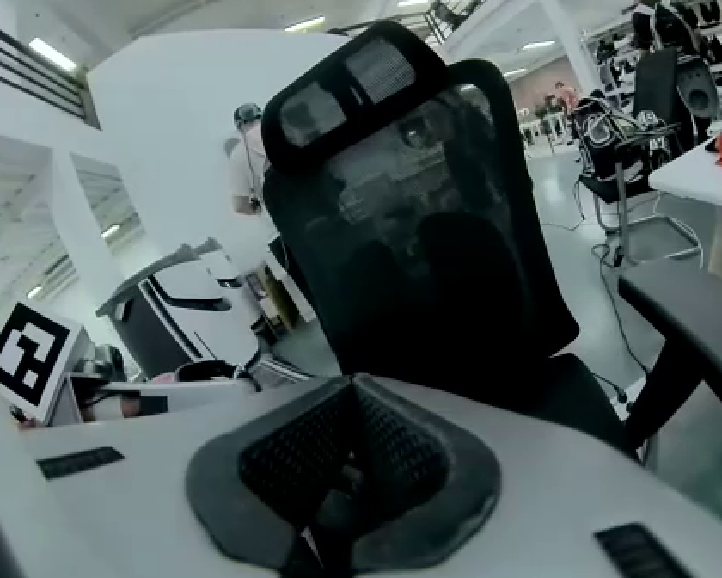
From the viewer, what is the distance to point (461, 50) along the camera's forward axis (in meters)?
3.148

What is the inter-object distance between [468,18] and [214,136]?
427.0 cm

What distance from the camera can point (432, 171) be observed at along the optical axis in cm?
39.0

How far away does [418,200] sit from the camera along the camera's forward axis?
413mm

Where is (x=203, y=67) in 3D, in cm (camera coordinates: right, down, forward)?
(-156.7, -212.0, 174.5)

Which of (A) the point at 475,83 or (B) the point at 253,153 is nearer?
(A) the point at 475,83

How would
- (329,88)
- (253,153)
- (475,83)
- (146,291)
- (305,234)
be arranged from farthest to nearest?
1. (146,291)
2. (253,153)
3. (305,234)
4. (329,88)
5. (475,83)

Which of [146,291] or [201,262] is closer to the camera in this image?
[146,291]

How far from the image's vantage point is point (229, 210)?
218.1 centimetres

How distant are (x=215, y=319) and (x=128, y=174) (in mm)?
1790

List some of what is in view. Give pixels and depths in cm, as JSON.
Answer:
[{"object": "backrest", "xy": [422, 238], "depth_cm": 43.0}]

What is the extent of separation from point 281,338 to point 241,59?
2788 mm

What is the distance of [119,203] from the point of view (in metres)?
2.380

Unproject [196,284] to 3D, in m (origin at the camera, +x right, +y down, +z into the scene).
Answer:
(-0.997, -0.002, 1.430)

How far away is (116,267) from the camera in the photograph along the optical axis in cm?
141.3

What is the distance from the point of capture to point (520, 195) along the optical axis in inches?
13.97

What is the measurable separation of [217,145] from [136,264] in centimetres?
171.8

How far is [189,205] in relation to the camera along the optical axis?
2.049 metres
